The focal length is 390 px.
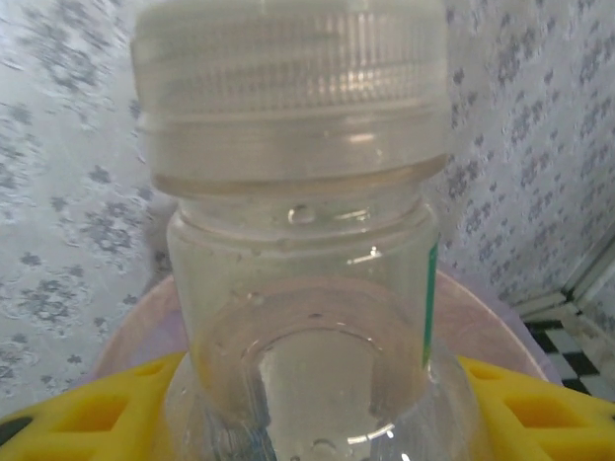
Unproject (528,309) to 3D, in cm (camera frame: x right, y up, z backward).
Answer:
(40.9, -14.6, -70.4)

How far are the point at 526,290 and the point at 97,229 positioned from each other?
70.5 cm

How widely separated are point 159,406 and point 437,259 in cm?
47.9

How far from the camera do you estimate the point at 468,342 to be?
0.286 meters

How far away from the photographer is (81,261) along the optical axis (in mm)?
301

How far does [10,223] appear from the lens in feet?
0.860

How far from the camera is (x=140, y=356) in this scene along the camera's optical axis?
0.233 metres

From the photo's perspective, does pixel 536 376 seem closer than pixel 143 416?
No

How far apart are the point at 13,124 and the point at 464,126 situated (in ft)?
1.174

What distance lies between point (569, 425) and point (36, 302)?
0.359 m

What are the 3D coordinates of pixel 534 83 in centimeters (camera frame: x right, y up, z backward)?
(22.2, 14.4, -37.2)

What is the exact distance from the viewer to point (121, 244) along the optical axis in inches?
12.07

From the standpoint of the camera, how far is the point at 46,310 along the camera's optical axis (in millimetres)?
317

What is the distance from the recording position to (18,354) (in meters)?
0.334

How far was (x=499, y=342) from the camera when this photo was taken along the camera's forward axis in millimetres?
259

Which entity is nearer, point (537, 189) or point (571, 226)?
point (537, 189)

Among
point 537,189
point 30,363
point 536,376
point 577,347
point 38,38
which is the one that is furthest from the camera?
point 577,347

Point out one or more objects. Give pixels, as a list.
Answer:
- clear bottle (299, 242)
